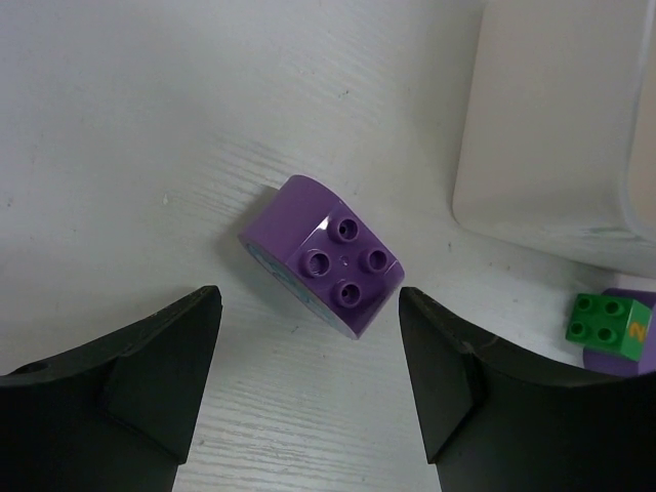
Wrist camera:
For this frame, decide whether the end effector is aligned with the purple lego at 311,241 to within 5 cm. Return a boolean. True
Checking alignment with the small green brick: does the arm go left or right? right
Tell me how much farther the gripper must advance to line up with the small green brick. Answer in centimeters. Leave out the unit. 2.9
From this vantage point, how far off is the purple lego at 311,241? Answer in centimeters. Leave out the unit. 13.6
